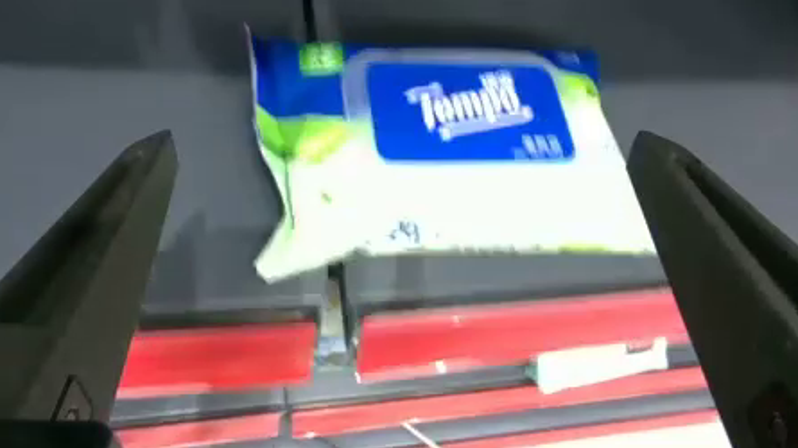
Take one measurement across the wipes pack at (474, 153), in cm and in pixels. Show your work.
Physical size ≈ 17.3 cm
Edge pixels: (265, 159), (618, 150)
Size in pixels = √((618 − 265)² + (159 − 150)²) = 353 px
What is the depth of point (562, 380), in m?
0.66
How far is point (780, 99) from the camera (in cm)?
40.2
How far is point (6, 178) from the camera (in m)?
0.27
